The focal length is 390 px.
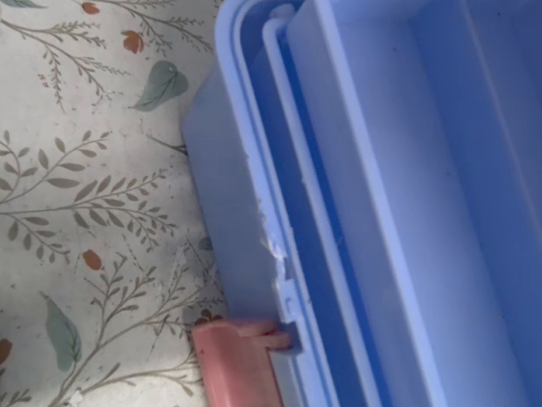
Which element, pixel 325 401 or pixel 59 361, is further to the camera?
pixel 59 361

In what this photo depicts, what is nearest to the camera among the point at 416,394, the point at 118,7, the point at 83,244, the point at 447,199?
the point at 416,394

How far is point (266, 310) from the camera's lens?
0.495 feet

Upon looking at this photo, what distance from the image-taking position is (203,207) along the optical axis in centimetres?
19.4

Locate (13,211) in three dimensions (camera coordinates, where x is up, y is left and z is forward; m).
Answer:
(-0.003, 0.110, 0.151)

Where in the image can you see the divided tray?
(490, 216)

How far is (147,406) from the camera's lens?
0.539 ft

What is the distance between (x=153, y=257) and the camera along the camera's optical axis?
179 mm

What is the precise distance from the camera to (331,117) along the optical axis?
12.7 cm

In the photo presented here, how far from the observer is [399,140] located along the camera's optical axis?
14.3 cm

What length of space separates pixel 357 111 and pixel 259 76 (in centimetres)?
3.7

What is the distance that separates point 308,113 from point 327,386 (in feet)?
0.265

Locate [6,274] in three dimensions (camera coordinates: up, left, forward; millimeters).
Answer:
(-27, 110, 146)

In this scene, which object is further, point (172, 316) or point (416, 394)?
point (172, 316)

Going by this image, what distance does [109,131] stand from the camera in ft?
0.591

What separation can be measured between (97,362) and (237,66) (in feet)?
0.413

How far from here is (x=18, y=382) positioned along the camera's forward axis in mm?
141

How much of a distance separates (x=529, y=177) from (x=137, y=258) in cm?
14.8

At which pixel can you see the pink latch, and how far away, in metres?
[246, 393], 0.154 metres
